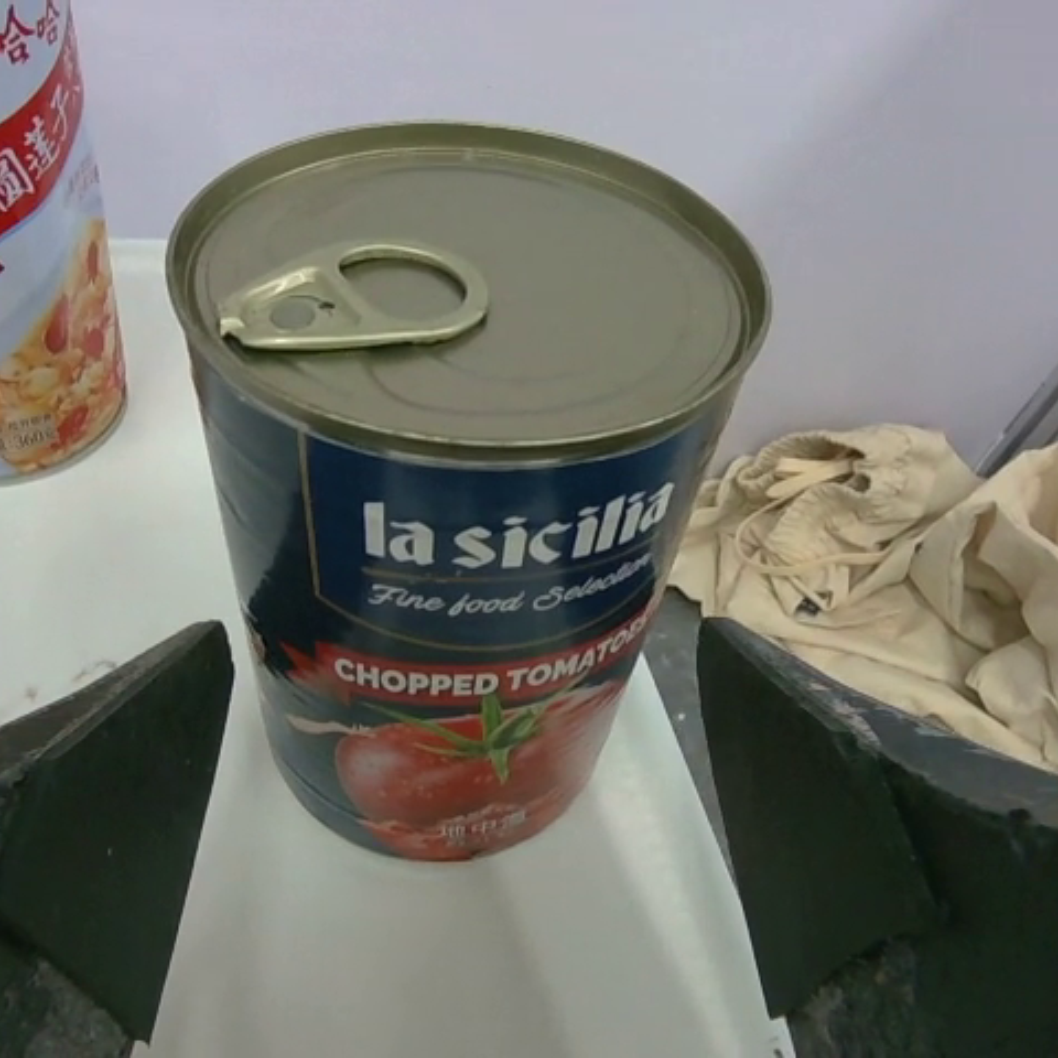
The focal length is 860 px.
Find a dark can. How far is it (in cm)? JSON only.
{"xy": [472, 340], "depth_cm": 9.9}
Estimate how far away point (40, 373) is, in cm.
19.5
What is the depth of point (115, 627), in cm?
18.8
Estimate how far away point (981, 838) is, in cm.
6.6
